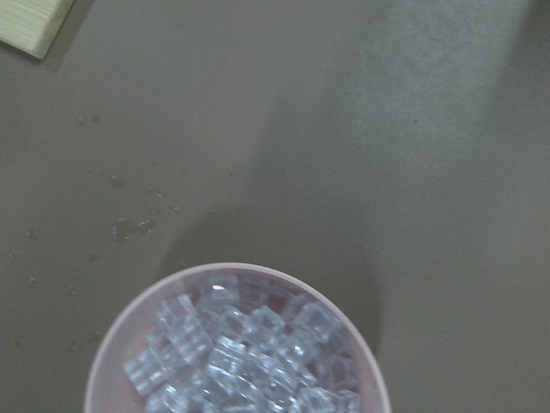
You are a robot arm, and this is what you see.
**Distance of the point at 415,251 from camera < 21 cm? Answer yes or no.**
no

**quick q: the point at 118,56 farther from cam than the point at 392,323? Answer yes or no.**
yes

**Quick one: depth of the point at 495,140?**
approx. 34.8 cm

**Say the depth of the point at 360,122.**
approx. 36.2 cm

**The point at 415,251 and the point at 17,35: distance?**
approx. 43.8 cm

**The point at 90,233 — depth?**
approx. 38.0 cm

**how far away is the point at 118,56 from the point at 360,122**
approx. 24.9 cm

